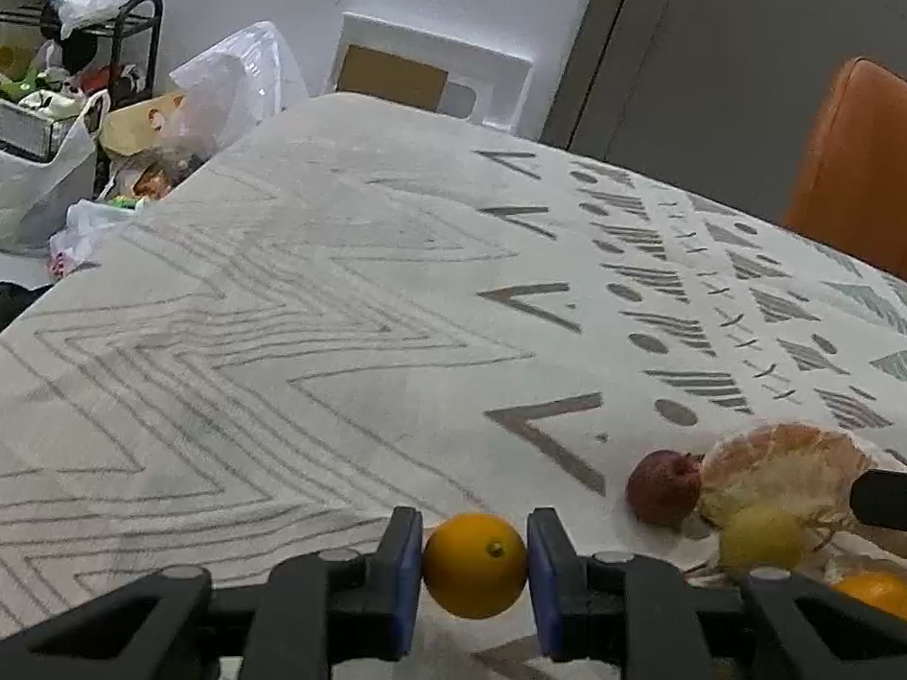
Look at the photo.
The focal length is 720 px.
In this image, the depth of the yellow-green fruit seen at 759,538 is roughly 20.4 cm.
The distance from the dark red fruit seen at 663,488 to the patterned tablecloth seen at 294,340 is 13.0 cm.
In reality, the dark red fruit seen at 663,488 is 2.4 cm wide.
